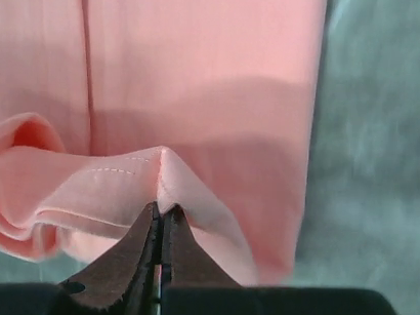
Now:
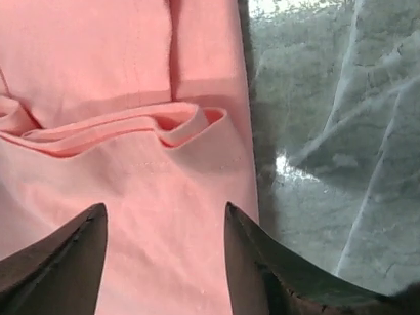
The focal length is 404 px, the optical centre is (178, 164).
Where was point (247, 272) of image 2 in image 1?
on the gripper
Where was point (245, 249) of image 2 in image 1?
on the gripper
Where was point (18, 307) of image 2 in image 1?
on the gripper
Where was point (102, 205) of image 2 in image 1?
on the gripper
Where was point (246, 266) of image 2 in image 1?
on the gripper
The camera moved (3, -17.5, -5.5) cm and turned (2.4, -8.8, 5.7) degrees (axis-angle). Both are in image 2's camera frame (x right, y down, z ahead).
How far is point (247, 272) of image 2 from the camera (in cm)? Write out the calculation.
Match in image 1: it moves with the camera, so can't triangulate
Depth by eye ≈ 9.4 cm
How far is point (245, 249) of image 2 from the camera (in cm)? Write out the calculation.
Match in image 1: it moves with the camera, so can't triangulate
Depth by eye ≈ 9.9 cm
